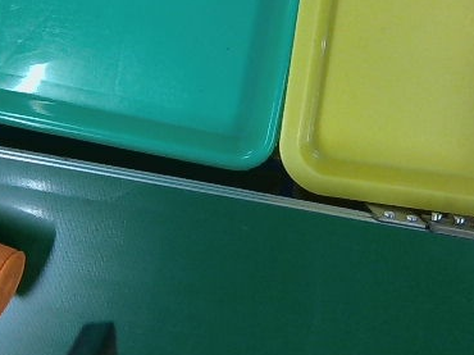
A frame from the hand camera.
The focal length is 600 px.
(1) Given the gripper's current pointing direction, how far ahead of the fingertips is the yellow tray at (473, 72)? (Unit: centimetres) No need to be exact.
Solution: about 29 centimetres
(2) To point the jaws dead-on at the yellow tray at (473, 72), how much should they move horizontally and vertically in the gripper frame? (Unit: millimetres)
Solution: 151 millimetres to the right / 60 millimetres up
